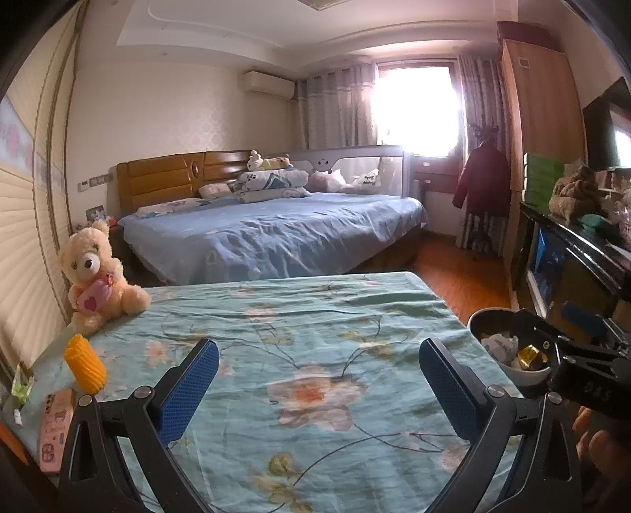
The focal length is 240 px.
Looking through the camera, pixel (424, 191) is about 2.52 meters away.
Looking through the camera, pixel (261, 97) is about 2.62 meters away.
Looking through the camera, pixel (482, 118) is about 1.83 meters away.
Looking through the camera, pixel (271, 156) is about 2.91 meters away.
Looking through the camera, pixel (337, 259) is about 1.00 meters away.
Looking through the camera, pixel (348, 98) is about 2.58 meters away.
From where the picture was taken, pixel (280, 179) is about 1.94 meters away.
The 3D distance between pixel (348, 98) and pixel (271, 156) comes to 1.25 meters.
